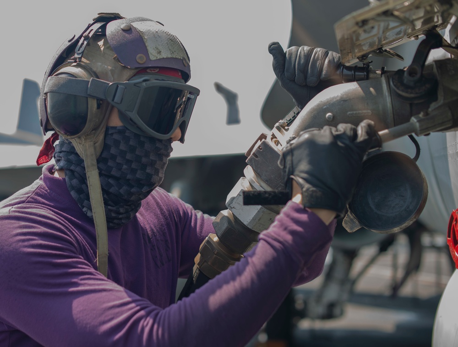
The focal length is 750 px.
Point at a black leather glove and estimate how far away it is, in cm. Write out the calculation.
Location: (327, 163)
Edge pixels: (302, 202), (367, 120)
Size in the image = √((367 − 302)² + (202 − 120)²) = 105 px
True size ≈ 15.4 cm
Depth = focal length × true size / size in the image = 750 × 15.4 / 105 = 110.0 cm
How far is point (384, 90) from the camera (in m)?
1.161
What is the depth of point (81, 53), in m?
1.330
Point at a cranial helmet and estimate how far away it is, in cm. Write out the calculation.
Location: (118, 83)
Edge pixels: (98, 268), (144, 19)
Size in the image = √((144 − 98)² + (268 − 19)²) = 253 px
True size ≈ 44.8 cm
Depth = focal length × true size / size in the image = 750 × 44.8 / 253 = 132.8 cm
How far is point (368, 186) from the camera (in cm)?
121.0
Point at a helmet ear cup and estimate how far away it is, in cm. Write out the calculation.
Location: (73, 105)
Edge pixels: (72, 64), (73, 136)
Size in the image = √((73 − 72)² + (136 − 64)²) = 72 px
True size ≈ 12.5 cm
Depth = focal length × true size / size in the image = 750 × 12.5 / 72 = 130.2 cm
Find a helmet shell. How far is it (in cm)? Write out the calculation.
Location: (118, 55)
Edge pixels: (42, 82), (174, 35)
Size in the image = √((174 − 42)² + (82 − 35)²) = 140 px
True size ≈ 25.0 cm
Depth = focal length × true size / size in the image = 750 × 25.0 / 140 = 133.9 cm
